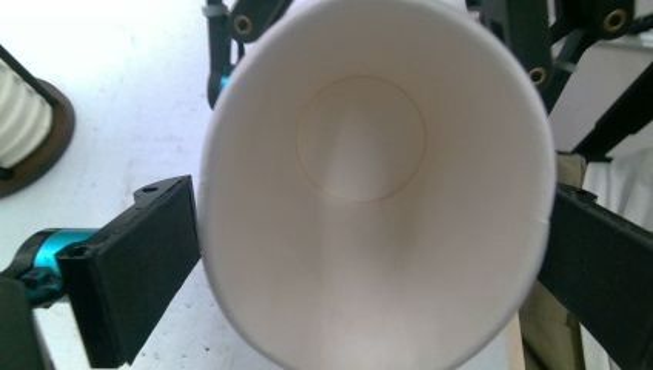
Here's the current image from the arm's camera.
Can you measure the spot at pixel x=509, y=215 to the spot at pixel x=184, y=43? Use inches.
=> Roughly 12.1 inches in a straight line.
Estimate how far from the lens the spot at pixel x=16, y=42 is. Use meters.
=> That's 0.305 meters.
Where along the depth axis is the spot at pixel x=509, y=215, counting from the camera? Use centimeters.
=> 8.4 centimeters or so.
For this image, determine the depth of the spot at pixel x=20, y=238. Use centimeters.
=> 23.3 centimeters or so.
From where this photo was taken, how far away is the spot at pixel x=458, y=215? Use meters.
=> 0.097 meters from the camera.
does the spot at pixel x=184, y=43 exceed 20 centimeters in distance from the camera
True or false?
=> True.
